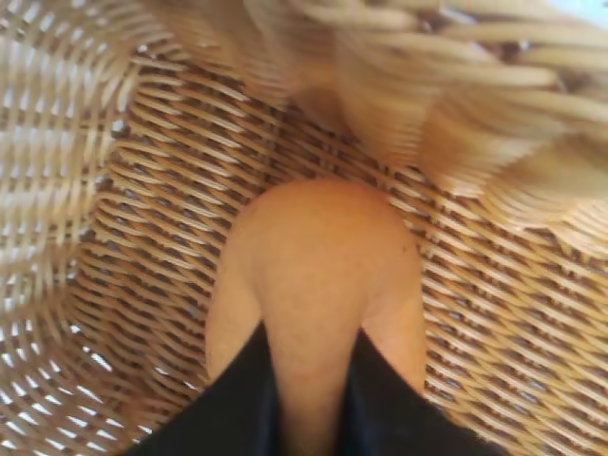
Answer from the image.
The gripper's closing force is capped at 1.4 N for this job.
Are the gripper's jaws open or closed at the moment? Can't tell, too blurry
Looking at this photo, what's the depth of the basket weave at pixel 124,190? 17.9 centimetres
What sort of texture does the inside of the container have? Woven wicker strands
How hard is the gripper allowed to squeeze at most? It may squeeze with at most 1.4 N.
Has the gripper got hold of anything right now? There is a smooth, rounded orange-brown thing right in front of it, but it's too blurry to tell whether it's being held.
